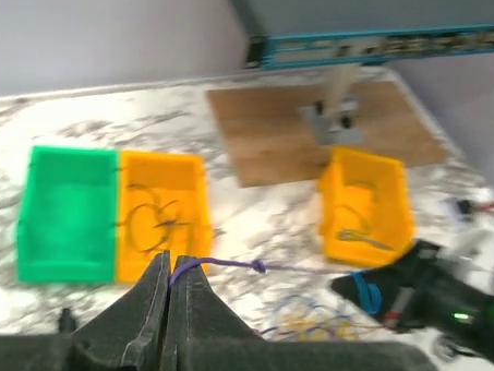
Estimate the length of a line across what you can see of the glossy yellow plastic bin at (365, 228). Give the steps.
True size ≈ 12.9 cm
Edges: (323, 207), (409, 205)
Apparent size = √((409 - 323)² + (207 - 205)²) = 86 px
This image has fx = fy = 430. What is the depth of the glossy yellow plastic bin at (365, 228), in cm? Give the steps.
Depth = focal length × true size / apparent size = 430 × 12.9 / 86 = 64.5 cm
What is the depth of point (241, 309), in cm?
59.5
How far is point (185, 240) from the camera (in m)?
0.63
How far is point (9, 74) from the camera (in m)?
0.70
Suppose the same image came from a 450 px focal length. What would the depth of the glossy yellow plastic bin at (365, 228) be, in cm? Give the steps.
Depth = focal length × true size / apparent size = 450 × 12.9 / 86 = 67.5 cm
